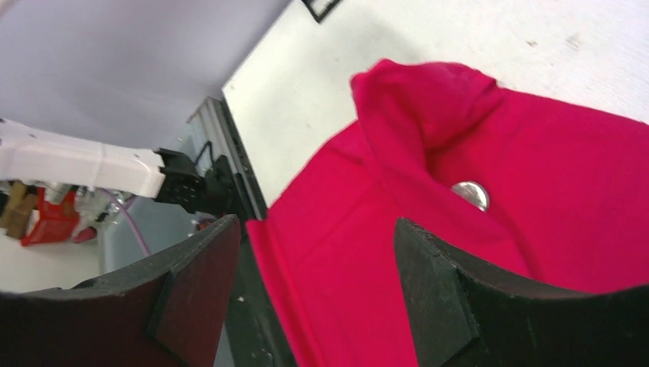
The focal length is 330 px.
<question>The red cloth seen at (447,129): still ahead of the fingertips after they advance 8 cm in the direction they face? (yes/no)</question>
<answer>yes</answer>
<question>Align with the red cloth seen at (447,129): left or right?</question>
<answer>right</answer>
